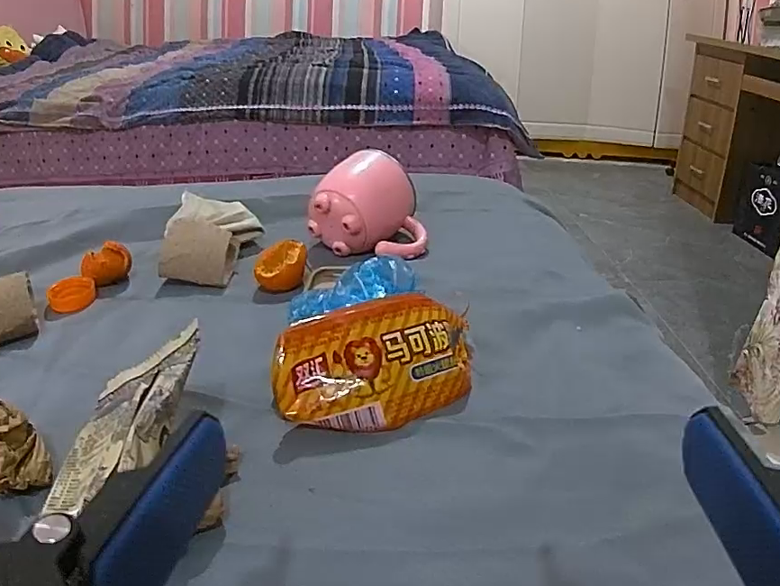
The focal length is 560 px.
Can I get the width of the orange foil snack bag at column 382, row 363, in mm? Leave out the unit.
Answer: 65
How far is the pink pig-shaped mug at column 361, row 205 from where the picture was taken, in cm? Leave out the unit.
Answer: 43.5
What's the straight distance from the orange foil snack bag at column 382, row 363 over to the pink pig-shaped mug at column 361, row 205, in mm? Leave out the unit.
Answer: 188
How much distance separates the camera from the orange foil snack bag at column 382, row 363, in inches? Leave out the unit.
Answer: 10.8
